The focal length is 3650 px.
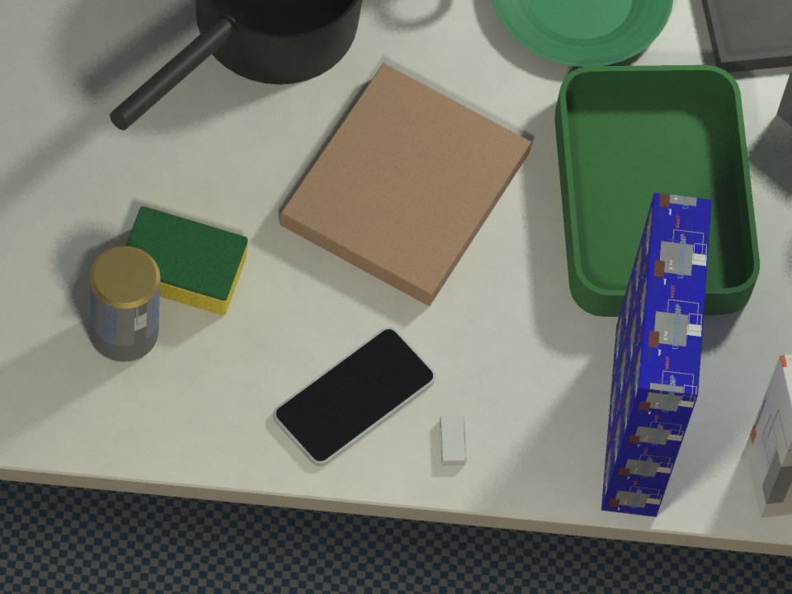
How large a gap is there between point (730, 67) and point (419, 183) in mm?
354

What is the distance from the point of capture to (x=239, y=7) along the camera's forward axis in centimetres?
369.5

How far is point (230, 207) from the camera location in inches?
141.54

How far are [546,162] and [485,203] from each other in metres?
0.09

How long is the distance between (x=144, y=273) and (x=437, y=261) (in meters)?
0.31

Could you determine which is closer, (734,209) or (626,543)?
(734,209)

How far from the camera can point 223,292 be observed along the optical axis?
11.513 feet

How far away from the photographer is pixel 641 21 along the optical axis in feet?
12.19

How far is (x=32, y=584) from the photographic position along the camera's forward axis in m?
4.09

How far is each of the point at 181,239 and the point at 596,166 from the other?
42.9 centimetres

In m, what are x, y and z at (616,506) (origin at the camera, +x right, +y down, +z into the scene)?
(0.210, 0.199, 3.465)

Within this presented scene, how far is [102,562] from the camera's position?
410.7 cm

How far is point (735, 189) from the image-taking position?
364.3 centimetres

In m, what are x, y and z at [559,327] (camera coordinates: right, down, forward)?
(0.160, 0.029, 3.562)

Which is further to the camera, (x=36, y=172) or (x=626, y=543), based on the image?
(x=626, y=543)

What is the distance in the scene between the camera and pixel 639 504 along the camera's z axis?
3454 mm

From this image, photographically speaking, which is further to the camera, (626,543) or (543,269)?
(626,543)
